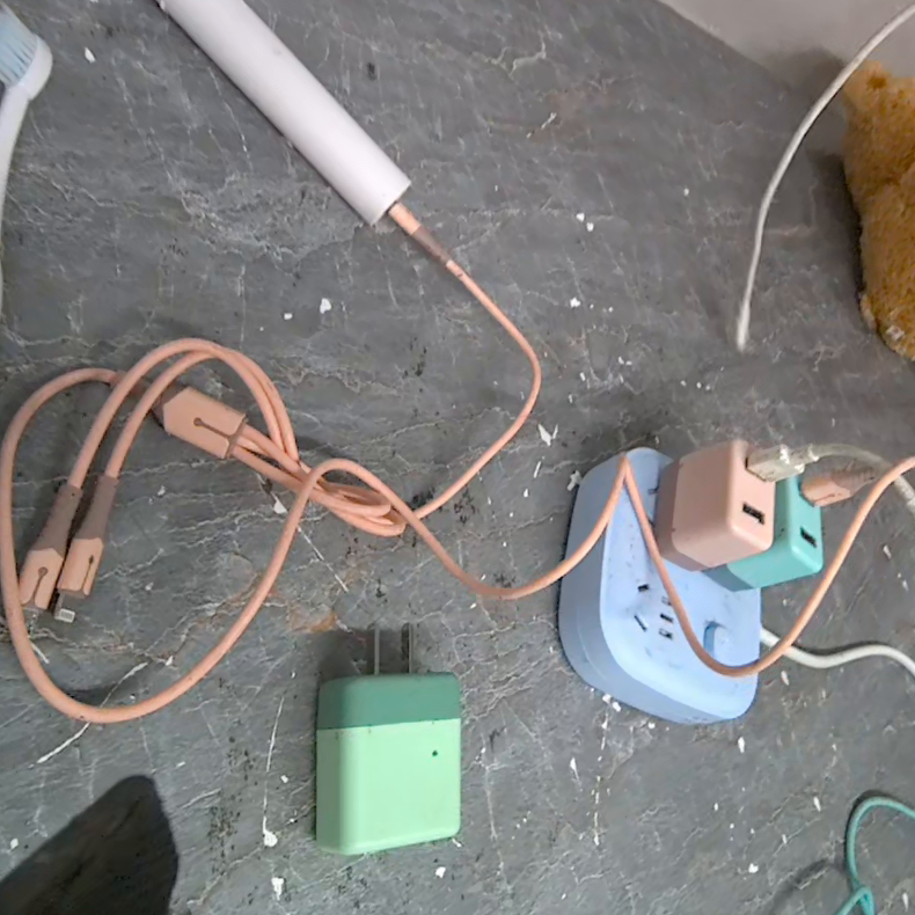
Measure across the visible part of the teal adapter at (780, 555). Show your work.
Physical size ≈ 3.9 cm
Edges: (760, 587), (813, 505)
Size in pixels = sqrt((813 - 760)^2 + (587 - 505)^2) = 98 px
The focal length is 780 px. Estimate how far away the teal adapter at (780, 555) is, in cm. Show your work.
Distance = focal length * physical size / size in pixels = 780 * 3.9 / 98 = 31.0 cm
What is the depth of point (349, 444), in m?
0.292
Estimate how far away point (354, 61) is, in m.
0.359
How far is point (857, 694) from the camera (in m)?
0.439
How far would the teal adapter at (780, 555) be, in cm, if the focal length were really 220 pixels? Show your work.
Distance = focal length * physical size / size in pixels = 220 * 3.9 / 98 = 8.8 cm
